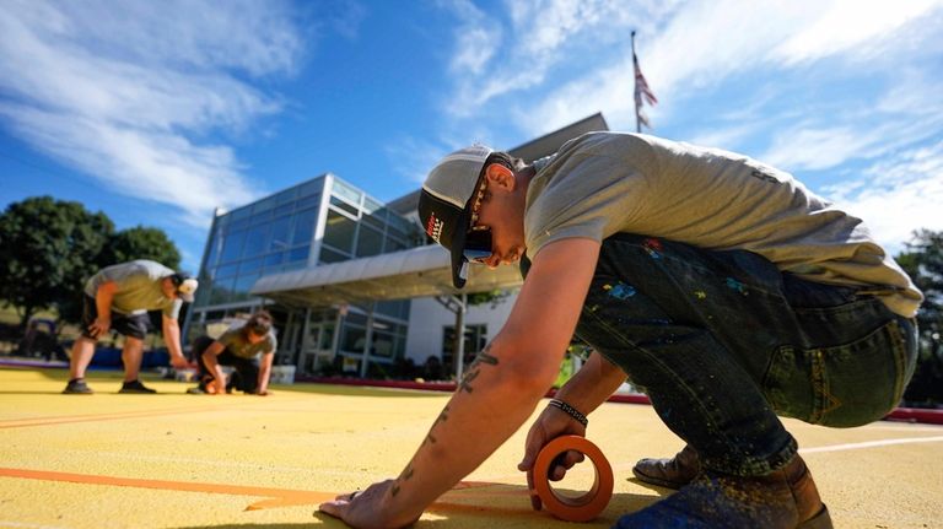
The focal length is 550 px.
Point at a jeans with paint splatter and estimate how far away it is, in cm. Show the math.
Location: (742, 347)
Endpoints: (585, 303), (901, 394)
Span in the image = √((901 - 585)² + (394 - 303)²) = 329 px
Actual span ≈ 48.7 cm
Depth = focal length · actual span / span in the image = 550 · 48.7 / 329 = 81.4 cm
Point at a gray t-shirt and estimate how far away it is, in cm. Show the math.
Location: (705, 210)
Endpoints: (535, 166), (919, 291)
Span in the image = √((919 - 535)² + (291 - 166)²) = 404 px
Actual span ≈ 61.2 cm
Depth = focal length · actual span / span in the image = 550 · 61.2 / 404 = 83.3 cm
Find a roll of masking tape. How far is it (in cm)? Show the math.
Location: (565, 502)
Endpoints: (549, 442), (594, 517)
Span in the image = √((594 - 549)² + (517 - 442)²) = 87 px
Actual span ≈ 13.6 cm
Depth = focal length · actual span / span in the image = 550 · 13.6 / 87 = 86.0 cm
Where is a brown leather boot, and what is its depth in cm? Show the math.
Location: (669, 469)
Endpoints: (632, 473), (700, 464)
Span in the image = √((700 - 632)² + (473 - 464)²) = 69 px
Actual span ≈ 13.8 cm
Depth = focal length · actual span / span in the image = 550 · 13.8 / 69 = 110.0 cm
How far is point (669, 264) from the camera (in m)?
0.822
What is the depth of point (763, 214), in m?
0.861
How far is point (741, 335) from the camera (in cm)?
82.0
